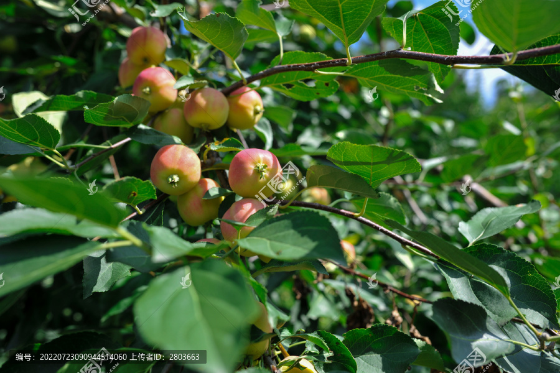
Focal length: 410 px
Give me the longest visible dimension of the green leaf near (457, 257). In millimetres, please.
Answer: 89 millimetres
Judging by the image, how wide do you think the thin twig near (360, 220) is in millimetres?
Answer: 4 millimetres
Tell me which of the green leaf near (457, 257) and the thin twig near (360, 220) is more distant from the lens.
Answer: the thin twig
Estimate the distance between the camera and the apple near (264, 328). In millimetres, please.
Answer: 277 millimetres
